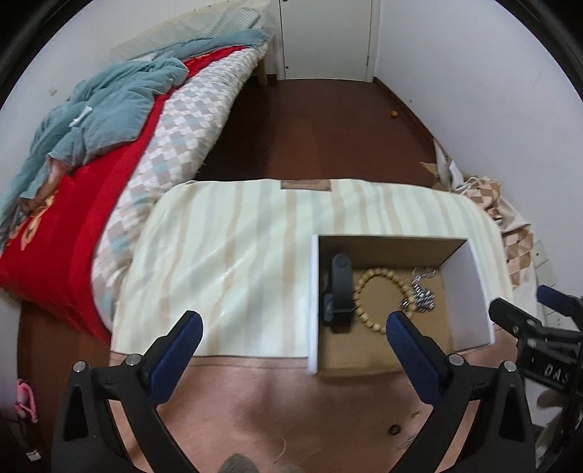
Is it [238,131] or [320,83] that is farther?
[320,83]

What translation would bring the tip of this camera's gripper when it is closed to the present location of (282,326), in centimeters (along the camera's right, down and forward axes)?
(-1.1, 4.9, 9.4)

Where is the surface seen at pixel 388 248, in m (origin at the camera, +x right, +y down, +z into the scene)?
(0.097, 0.002, 0.213)

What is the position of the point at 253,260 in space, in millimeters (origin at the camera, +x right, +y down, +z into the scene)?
(-46, 16, 258)

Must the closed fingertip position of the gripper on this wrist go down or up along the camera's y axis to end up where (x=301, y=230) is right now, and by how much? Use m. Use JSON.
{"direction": "up", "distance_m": 0.055}

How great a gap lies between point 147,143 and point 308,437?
0.578m

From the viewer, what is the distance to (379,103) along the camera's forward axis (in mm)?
1389

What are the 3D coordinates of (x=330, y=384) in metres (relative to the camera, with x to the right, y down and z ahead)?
(0.038, 0.139, 0.192)

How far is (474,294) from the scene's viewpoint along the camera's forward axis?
0.174 m

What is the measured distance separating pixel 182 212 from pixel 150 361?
282 mm

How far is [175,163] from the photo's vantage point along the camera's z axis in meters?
0.378

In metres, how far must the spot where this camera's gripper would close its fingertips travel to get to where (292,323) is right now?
0.106

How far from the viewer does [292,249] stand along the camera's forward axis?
0.865 ft

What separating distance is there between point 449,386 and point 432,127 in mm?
1476

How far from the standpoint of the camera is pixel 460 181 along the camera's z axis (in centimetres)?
65.4

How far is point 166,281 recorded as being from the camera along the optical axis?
0.812 feet

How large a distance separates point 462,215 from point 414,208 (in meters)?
0.093

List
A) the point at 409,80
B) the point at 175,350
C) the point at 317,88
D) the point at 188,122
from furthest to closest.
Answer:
the point at 317,88 > the point at 409,80 > the point at 188,122 > the point at 175,350

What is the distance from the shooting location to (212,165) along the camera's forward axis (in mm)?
1030

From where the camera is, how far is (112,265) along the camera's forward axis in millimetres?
245

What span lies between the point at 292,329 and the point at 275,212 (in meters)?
0.152

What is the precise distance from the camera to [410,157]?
104.4 cm

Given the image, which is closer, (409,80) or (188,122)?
(188,122)

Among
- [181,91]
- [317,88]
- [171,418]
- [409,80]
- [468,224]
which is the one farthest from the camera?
[317,88]

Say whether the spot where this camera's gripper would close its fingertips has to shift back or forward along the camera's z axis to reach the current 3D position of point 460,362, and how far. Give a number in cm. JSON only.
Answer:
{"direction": "back", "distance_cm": 7.2}

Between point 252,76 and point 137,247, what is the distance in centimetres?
209.3

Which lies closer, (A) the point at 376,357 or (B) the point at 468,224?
(A) the point at 376,357
